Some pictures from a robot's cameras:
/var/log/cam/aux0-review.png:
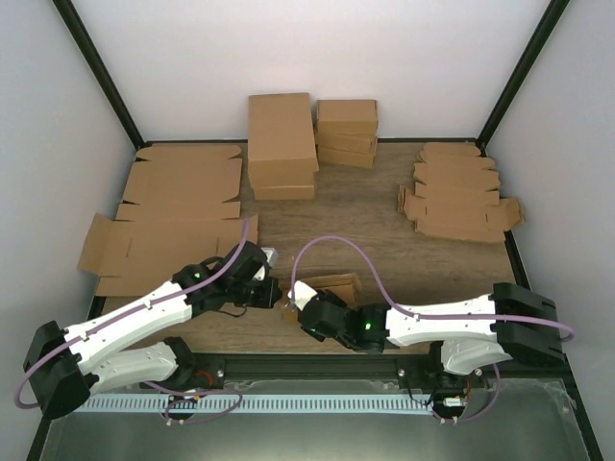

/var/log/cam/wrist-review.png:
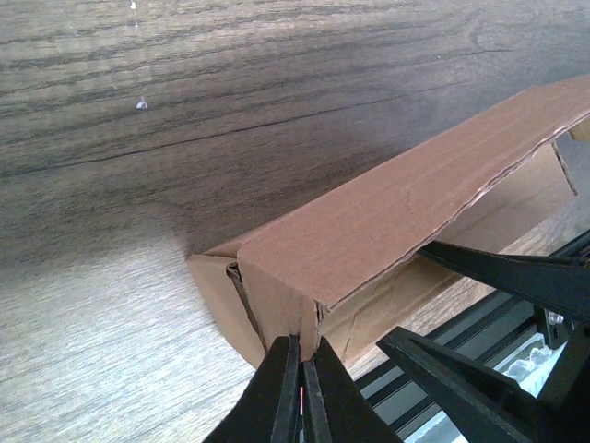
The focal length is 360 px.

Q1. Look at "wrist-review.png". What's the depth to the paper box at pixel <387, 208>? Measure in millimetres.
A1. 106 mm

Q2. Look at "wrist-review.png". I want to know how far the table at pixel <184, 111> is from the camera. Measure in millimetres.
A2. 187 mm

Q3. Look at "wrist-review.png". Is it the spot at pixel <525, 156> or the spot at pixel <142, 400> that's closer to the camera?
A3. The spot at pixel <525, 156>

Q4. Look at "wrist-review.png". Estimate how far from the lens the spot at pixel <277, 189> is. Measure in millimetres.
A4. 214 mm

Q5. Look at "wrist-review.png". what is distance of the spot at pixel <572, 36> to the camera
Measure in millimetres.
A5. 350 mm

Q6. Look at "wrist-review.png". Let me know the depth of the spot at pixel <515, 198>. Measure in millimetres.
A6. 163 mm

